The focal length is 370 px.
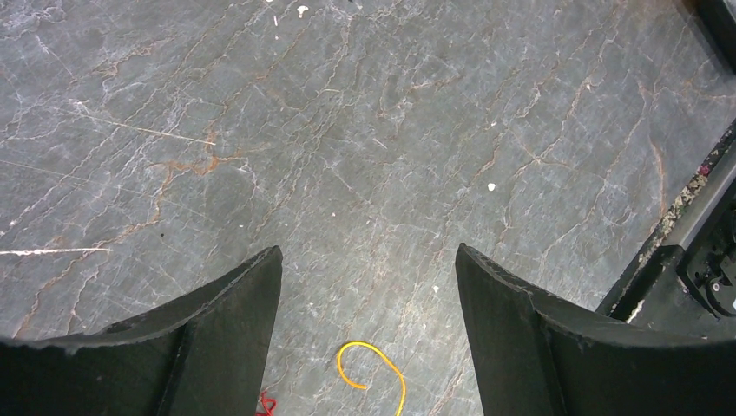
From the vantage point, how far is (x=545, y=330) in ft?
0.24

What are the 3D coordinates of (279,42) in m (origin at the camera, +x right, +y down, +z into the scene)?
(-0.069, -0.120, 0.270)

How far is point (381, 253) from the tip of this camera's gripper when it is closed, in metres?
0.13

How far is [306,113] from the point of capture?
27.1 cm

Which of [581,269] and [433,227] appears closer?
[433,227]

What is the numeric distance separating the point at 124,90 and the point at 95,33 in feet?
0.13

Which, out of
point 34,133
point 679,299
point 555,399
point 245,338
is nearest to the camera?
point 555,399

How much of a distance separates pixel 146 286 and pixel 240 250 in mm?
58

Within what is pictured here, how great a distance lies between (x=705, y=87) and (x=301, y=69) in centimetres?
45.5

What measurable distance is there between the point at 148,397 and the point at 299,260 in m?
0.20

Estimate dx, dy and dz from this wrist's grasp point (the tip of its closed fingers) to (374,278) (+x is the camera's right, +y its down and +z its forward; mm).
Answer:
(3, 32, 123)

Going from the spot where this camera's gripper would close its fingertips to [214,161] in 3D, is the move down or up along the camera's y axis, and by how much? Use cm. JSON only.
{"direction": "up", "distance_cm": 5.0}

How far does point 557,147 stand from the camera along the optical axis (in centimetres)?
34.1

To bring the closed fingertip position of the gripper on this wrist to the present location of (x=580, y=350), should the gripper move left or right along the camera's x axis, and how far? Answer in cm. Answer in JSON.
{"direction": "right", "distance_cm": 3.7}

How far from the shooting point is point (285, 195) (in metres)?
0.26

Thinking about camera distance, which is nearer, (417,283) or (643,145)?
(417,283)

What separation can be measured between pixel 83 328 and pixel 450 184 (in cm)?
26.1

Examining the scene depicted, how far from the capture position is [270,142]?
0.26 m

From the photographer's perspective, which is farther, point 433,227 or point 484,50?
point 484,50

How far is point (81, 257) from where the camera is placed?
0.22 m

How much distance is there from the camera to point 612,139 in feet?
1.20

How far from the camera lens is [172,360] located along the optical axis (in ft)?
0.22

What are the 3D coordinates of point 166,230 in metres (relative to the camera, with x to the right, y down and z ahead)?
(-0.130, 0.014, 0.233)

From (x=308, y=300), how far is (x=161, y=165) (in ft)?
0.43

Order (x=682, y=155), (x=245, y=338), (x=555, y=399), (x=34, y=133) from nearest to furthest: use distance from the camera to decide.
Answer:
(x=555, y=399) → (x=245, y=338) → (x=34, y=133) → (x=682, y=155)

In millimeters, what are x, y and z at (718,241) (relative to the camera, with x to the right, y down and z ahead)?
(353, 34, 380)

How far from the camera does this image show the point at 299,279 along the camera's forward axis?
0.838 ft
